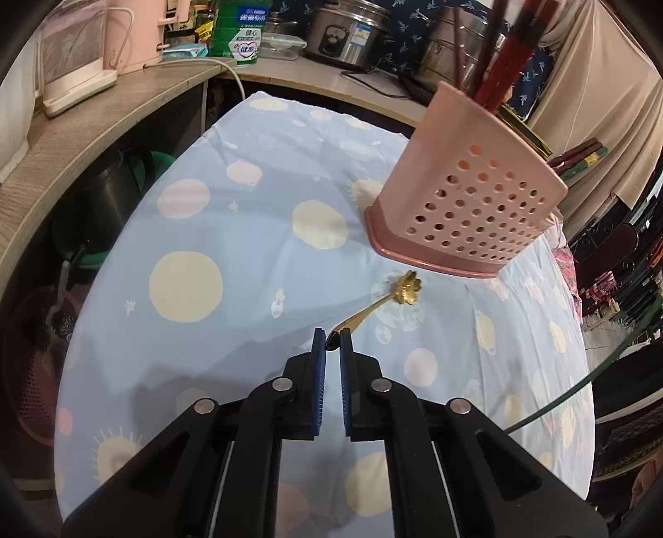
What's farther from the viewpoint: the gold spoon located at (383, 299) or pixel (488, 307)? Reply in plain English. Answer: Pixel (488, 307) is the farther one.
What distance separates the gold spoon located at (383, 299) from pixel (493, 410)? Reply in plain English. Answer: ~147mm
Estimate the extra distance from the camera to pixel (493, 410) compared with pixel (380, 449). Reply in plain English. Answer: It's 35mm deeper.
Does pixel (521, 266) lie farther from the camera than pixel (296, 323)? Answer: yes
Is the separation between pixel (510, 356) and the camera under 160mm? Answer: no
